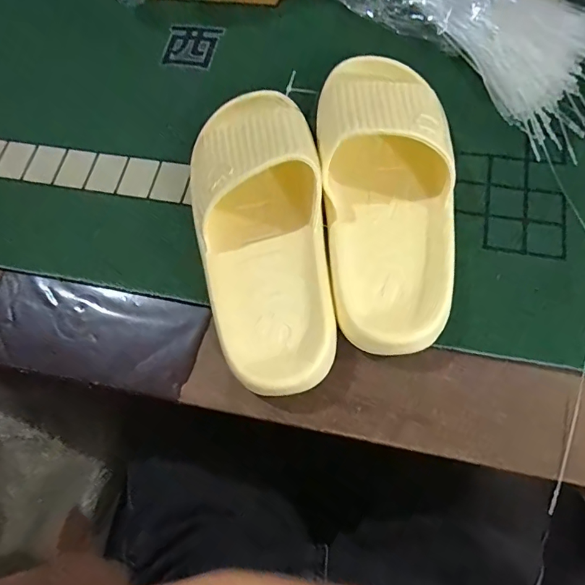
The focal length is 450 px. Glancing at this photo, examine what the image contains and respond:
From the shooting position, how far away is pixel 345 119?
31.9 centimetres

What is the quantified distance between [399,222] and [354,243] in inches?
1.57

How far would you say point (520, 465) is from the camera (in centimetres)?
29.3

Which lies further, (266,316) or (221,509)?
(221,509)

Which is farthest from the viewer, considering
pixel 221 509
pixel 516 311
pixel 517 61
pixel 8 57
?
pixel 8 57

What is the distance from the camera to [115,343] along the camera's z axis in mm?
351

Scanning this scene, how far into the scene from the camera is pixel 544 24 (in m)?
0.36

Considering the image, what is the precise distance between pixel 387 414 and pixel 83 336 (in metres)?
0.24

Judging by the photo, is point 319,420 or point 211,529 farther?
point 211,529

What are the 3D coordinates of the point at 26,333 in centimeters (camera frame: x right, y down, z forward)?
(-20.9, 3.2, 35.5)

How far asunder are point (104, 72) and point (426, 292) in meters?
0.87

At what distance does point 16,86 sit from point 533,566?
0.90 meters

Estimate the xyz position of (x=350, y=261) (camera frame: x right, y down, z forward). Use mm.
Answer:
(42, -22, 331)

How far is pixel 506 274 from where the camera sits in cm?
33.4

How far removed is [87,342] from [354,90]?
0.28 metres

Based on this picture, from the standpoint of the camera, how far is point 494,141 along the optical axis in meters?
0.38

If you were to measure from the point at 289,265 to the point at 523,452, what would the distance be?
0.659ft

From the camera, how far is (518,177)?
1.195 ft

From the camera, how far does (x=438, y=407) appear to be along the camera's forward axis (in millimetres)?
309

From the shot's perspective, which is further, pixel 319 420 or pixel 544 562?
pixel 544 562

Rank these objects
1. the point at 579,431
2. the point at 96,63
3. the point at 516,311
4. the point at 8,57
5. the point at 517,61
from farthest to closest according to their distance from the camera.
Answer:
the point at 96,63, the point at 8,57, the point at 517,61, the point at 516,311, the point at 579,431

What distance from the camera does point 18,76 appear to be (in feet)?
2.37

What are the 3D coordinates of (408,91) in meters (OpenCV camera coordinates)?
(0.089, -0.155, 0.347)
